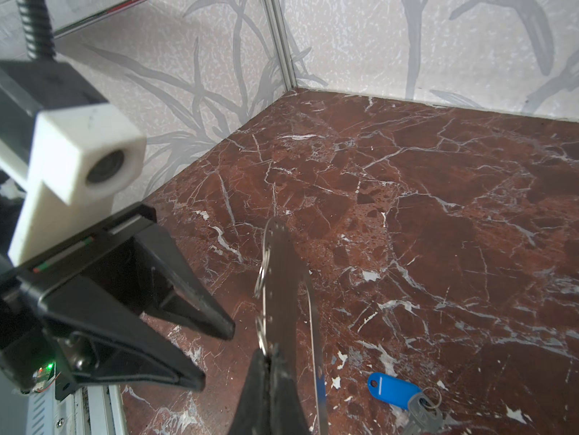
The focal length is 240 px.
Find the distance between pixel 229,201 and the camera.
~0.504 metres

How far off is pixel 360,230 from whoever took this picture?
~0.375 metres

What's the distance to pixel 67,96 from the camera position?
~0.082 metres

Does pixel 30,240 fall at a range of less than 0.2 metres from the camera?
yes

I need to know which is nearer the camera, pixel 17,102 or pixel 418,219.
pixel 17,102

